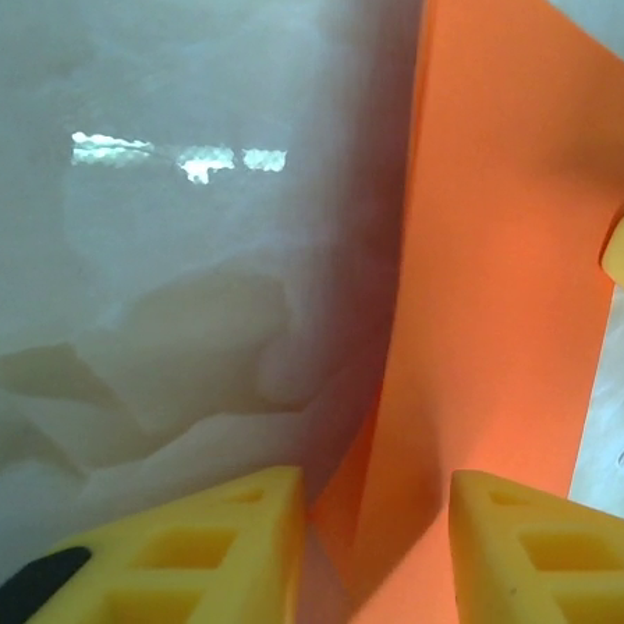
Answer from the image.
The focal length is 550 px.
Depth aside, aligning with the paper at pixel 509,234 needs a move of 2.7 cm right and 3.3 cm up.
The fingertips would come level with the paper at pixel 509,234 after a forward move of 3.8 cm.
